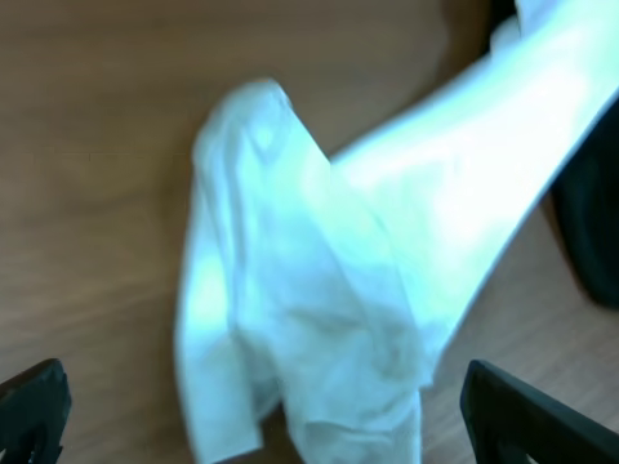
> Is the white garment at 343,249 inside 3 in of the manipulator's finger tips? (Y/N)
N
> Tell me the distance between the camera and the black garment at 617,226.
14.1 in
> What lateral correction lines the TCP up with the black garment at 617,226?
right: 11.9 in
